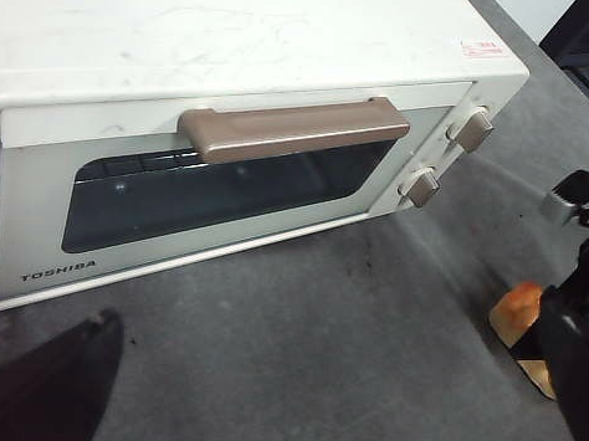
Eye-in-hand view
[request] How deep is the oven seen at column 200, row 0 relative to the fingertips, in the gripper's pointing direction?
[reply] around 20.8cm
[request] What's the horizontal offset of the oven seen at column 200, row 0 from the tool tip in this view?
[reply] left 7.0cm
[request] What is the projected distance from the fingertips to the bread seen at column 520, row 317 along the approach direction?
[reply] around 32.6cm
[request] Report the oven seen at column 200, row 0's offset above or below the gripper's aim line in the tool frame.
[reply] up 5.8cm
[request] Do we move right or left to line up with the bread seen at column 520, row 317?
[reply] right
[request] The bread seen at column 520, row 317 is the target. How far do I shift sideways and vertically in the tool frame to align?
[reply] right 16.6cm; down 21.5cm
